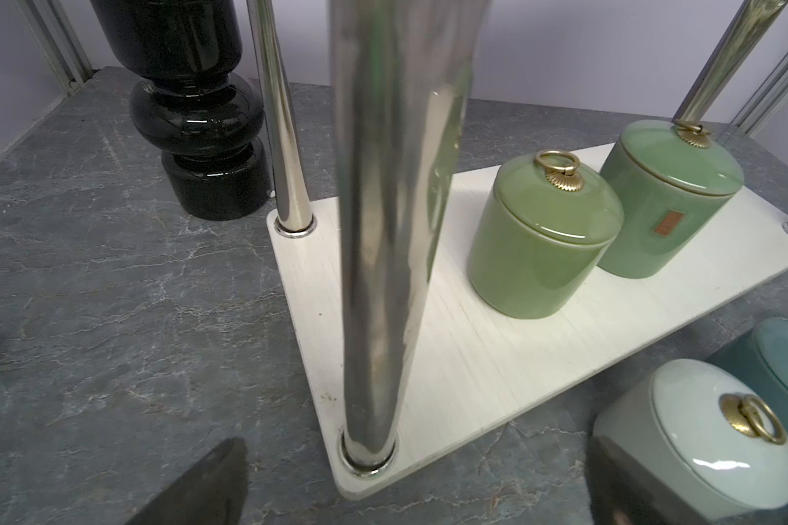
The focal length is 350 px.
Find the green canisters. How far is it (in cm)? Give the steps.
Pixel: (539, 241)
Edges: (488, 198), (590, 272)
Span in pixels = √((590 - 488)² + (272 - 198)²) = 126 px
Real span ≈ 7.0 cm
Distance = focal length · real span / span in pixels = 350 · 7.0 / 126 = 19.4 cm
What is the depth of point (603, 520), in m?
0.086
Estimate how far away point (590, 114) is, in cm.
61.7
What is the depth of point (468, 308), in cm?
23.3
